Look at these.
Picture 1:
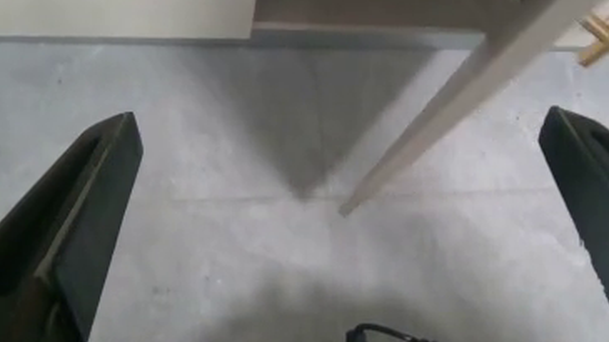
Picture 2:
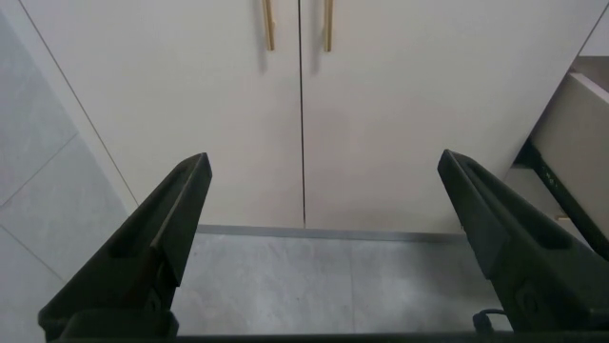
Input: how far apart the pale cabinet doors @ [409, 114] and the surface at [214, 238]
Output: 0.592 m.
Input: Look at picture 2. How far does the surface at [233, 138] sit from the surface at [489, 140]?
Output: 0.462 m.
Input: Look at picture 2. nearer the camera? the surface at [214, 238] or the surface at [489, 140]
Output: The surface at [489, 140].
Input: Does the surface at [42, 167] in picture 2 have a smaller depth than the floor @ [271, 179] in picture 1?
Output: Yes.
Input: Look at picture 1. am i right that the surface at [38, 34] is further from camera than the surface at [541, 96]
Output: No.
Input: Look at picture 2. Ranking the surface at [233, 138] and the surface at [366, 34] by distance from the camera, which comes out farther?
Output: The surface at [233, 138].
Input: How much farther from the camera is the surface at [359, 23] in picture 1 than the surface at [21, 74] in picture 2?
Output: 0.355 m.
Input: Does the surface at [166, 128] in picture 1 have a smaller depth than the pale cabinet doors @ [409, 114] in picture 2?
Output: No.
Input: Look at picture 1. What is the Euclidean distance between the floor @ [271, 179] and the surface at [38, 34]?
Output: 0.390 m.
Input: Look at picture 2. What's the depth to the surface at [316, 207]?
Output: 0.687 m.
